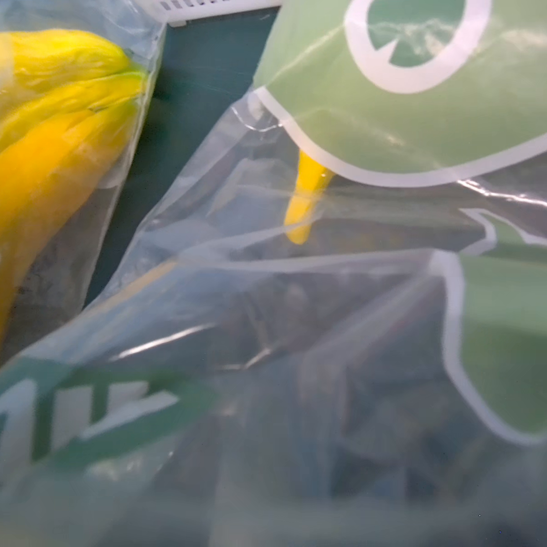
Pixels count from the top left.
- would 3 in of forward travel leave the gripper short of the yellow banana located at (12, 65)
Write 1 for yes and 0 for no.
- 1
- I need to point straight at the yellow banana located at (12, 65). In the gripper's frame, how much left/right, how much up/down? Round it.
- Shift 16 cm to the left and 10 cm up.
